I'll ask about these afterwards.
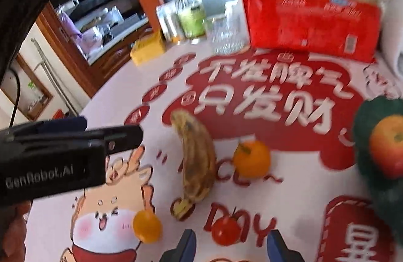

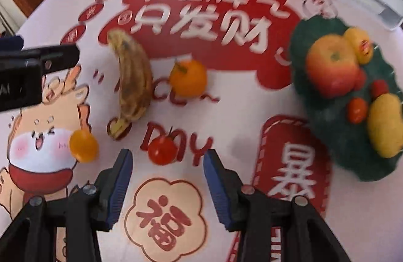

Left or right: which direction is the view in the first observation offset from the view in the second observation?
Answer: Left.
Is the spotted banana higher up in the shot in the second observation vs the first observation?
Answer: Yes.
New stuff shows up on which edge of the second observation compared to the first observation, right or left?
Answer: Right.
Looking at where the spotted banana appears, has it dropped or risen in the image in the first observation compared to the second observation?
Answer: Dropped.
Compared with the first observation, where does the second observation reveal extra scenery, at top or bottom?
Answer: Bottom.
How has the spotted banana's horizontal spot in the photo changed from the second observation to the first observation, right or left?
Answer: Right.
